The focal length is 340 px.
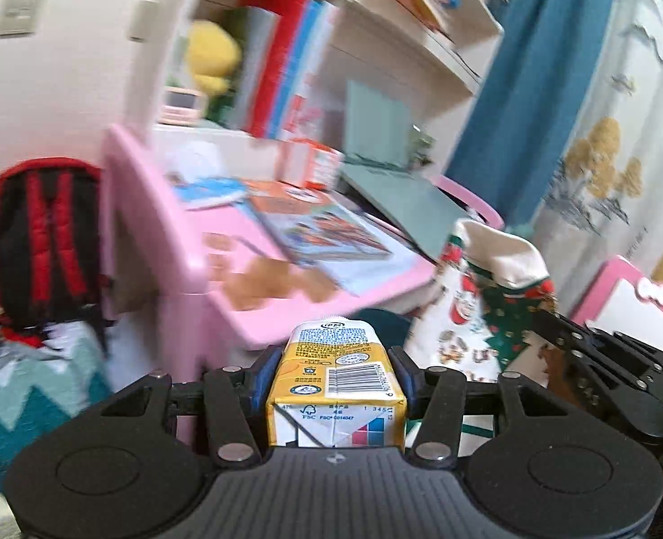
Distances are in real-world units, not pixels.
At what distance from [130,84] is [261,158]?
32.0 centimetres

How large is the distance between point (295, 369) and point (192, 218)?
40.0 centimetres

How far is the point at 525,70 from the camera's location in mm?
913

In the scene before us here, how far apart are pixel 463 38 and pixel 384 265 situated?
1130 mm

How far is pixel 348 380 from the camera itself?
0.094 metres

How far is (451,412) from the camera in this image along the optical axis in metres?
0.068

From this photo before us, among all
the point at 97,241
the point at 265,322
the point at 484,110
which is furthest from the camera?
the point at 484,110

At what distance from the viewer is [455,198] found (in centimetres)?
125.0

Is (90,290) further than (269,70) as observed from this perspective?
Yes

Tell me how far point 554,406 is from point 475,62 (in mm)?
1373

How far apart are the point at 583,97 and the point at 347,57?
0.855 metres

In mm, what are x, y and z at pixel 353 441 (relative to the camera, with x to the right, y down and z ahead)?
(6, 49, 87)

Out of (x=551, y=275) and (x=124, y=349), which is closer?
(x=124, y=349)

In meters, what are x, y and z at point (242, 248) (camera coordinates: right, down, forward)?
(-0.115, -0.027, 0.423)

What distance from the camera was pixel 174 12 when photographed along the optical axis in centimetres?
36.4

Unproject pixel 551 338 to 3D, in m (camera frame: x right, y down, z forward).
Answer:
(0.166, 0.052, 0.211)

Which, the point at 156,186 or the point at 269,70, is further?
the point at 269,70

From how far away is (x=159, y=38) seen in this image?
400 mm

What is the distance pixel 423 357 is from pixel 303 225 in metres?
0.303

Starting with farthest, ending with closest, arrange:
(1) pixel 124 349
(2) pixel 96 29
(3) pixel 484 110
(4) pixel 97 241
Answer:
1. (3) pixel 484 110
2. (1) pixel 124 349
3. (4) pixel 97 241
4. (2) pixel 96 29

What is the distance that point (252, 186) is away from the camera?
0.567 meters

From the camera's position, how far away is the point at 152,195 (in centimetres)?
32.8

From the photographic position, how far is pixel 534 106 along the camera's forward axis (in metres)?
0.963
